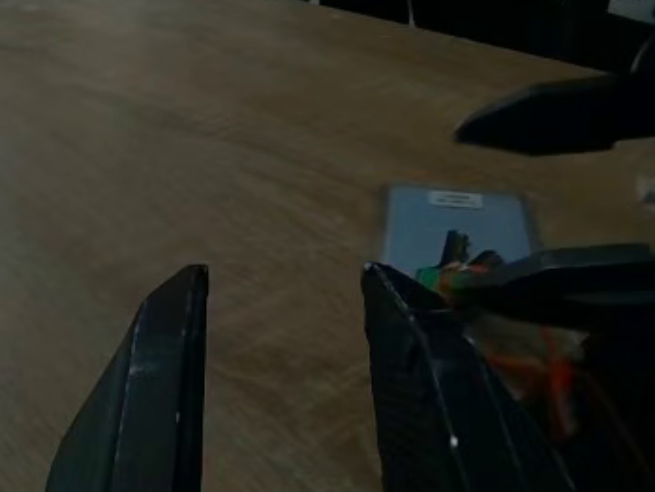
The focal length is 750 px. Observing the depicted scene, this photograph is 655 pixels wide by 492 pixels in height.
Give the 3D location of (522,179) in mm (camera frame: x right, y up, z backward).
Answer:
(90, 32, -368)

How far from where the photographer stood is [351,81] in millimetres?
476

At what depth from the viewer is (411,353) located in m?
0.09

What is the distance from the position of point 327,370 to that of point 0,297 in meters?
0.12

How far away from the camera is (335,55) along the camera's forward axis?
0.52 meters

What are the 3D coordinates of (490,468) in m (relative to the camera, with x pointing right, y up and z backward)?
(0.015, -0.020, -0.074)

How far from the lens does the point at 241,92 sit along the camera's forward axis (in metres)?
0.45

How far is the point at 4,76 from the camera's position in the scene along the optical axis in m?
0.46

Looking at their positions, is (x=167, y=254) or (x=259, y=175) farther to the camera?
(x=259, y=175)

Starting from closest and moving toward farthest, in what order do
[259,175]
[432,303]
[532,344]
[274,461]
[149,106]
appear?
[432,303] < [274,461] < [532,344] < [259,175] < [149,106]

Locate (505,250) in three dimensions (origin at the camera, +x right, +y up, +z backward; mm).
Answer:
(68, -1, -307)

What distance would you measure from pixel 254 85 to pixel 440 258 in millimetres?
209

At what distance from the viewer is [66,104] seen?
0.42m

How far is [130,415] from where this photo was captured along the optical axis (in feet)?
0.24

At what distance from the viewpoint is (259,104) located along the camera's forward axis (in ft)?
1.43

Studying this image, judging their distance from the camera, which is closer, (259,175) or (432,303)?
(432,303)

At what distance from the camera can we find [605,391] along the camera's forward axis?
239mm

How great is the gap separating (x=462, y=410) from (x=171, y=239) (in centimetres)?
23.5

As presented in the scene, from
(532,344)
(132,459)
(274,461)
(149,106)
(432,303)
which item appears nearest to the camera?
(132,459)

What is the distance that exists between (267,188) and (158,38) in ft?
0.83

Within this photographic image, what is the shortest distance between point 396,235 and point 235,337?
0.09 m

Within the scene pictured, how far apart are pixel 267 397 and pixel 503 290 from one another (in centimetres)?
7.6

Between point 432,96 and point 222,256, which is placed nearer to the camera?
point 222,256
